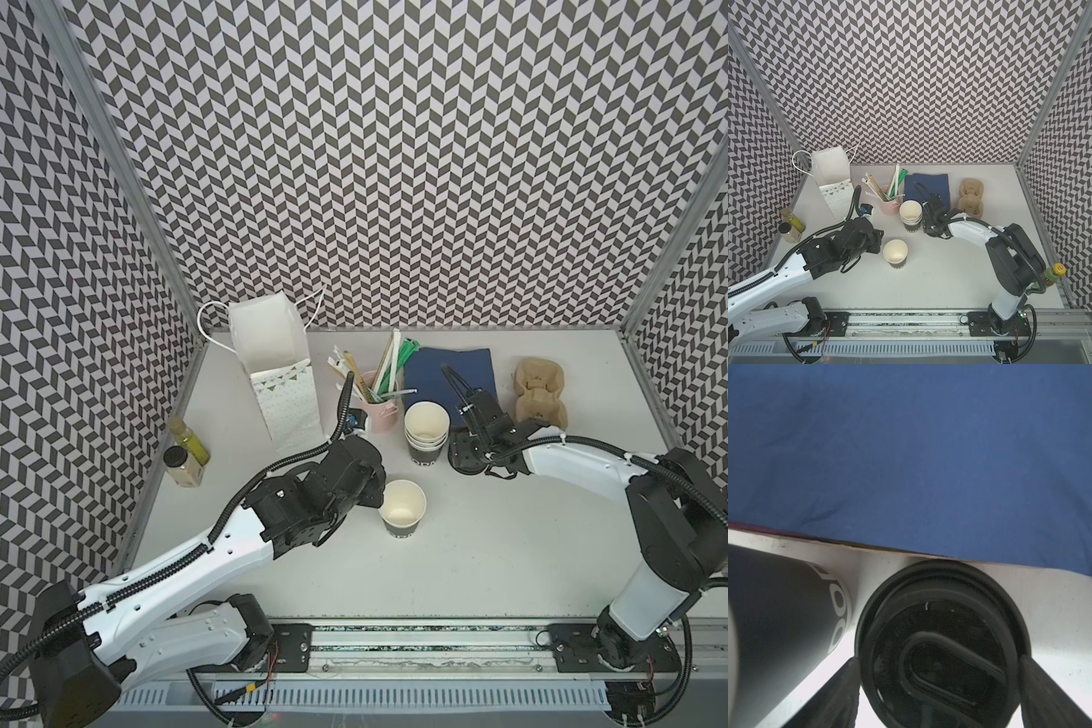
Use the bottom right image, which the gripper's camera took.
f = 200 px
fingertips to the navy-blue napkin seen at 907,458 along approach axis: 4.5 cm.
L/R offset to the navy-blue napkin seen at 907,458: 1.3 cm to the left.
